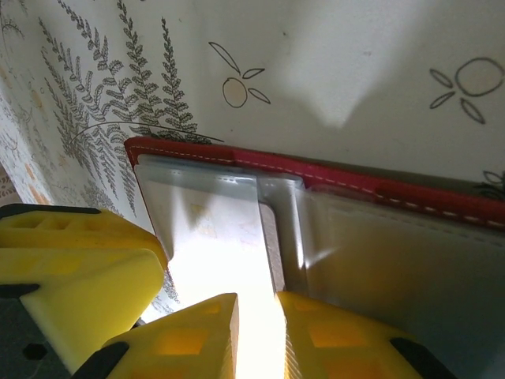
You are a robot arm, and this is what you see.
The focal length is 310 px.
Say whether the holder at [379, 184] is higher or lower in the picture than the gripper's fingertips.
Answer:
The holder at [379, 184] is higher in the picture.
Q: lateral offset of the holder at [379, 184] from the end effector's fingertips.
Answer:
I'd say 0.024 m right.
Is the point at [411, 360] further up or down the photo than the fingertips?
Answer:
In the photo, the point at [411, 360] appears further down.
